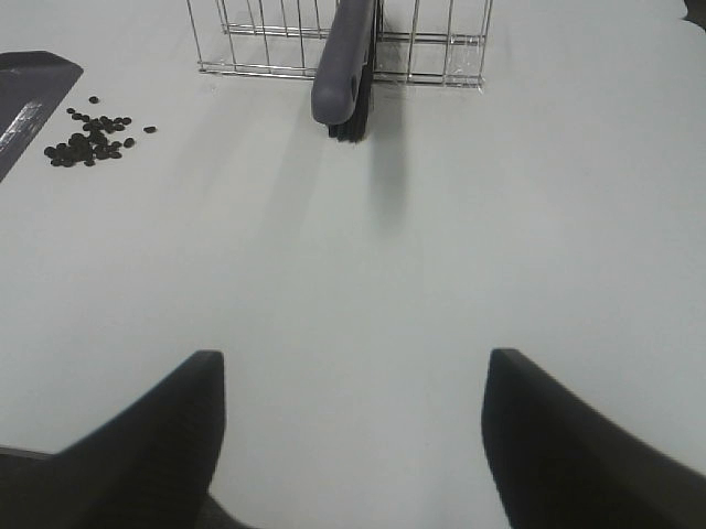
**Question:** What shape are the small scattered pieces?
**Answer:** They are small and roundish or oval.

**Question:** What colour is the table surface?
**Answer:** The table surface is white or pale grey.

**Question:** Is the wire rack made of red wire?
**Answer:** No, it's silver metal wire.

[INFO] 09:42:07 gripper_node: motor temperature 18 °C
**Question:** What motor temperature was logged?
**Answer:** The logged motor temperature was 18 °C.

**Question:** In this picture, how far from the camera is the brush handle at (340, 60) (metres)?
**Answer:** 0.358 m.

**Question:** I'd like the distance from the camera to the beans at (94, 138). In metres, please.
**Answer:** 0.525 m.

